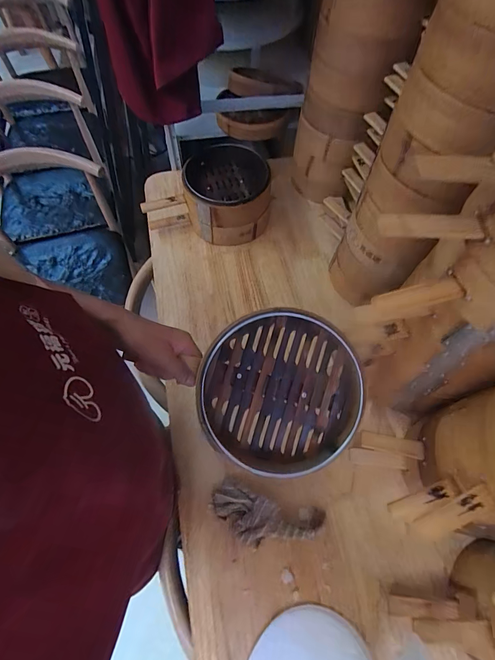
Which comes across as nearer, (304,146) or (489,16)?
(489,16)

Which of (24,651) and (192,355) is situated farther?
(192,355)

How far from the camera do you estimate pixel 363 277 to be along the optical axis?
2.091 ft

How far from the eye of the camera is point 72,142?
1.371m

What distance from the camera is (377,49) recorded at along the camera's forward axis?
562mm

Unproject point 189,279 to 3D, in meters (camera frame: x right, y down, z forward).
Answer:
(-0.130, -0.114, 0.740)

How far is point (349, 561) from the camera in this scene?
1.677ft

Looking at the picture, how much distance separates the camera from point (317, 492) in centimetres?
55.9

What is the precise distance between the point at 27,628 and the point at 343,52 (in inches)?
32.28

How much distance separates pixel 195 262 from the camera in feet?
2.449

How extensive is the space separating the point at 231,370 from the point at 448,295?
0.261 meters

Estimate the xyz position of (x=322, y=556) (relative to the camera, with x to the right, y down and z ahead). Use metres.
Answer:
(0.116, 0.353, 0.516)

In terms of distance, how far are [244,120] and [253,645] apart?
3.406 feet

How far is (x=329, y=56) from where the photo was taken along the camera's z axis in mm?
617

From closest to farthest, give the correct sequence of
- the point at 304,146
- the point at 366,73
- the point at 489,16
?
the point at 489,16
the point at 366,73
the point at 304,146

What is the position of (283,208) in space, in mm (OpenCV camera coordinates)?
(97, -330, 899)

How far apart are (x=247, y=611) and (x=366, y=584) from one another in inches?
7.21

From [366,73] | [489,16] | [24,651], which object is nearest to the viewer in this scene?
[24,651]

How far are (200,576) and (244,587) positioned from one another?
6.9 cm

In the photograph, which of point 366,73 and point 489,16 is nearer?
point 489,16

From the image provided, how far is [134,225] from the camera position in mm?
1431

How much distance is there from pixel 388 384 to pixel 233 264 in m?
0.413

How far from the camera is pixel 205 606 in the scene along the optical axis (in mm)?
491
